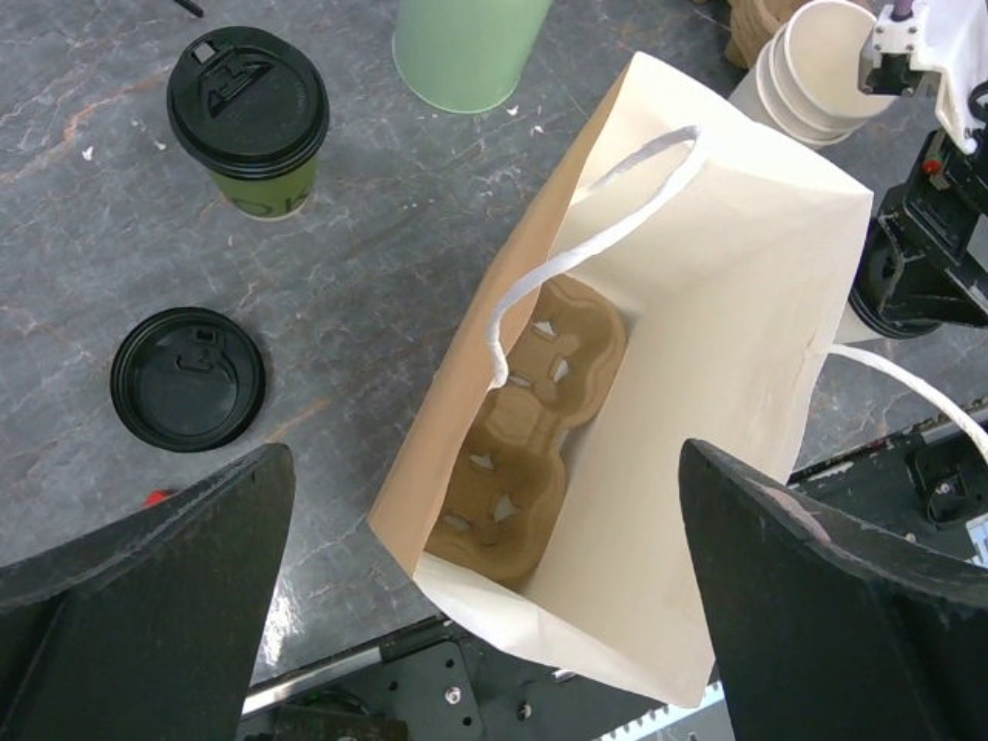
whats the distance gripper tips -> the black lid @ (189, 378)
34.4 centimetres
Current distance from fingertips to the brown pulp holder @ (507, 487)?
33.3 centimetres
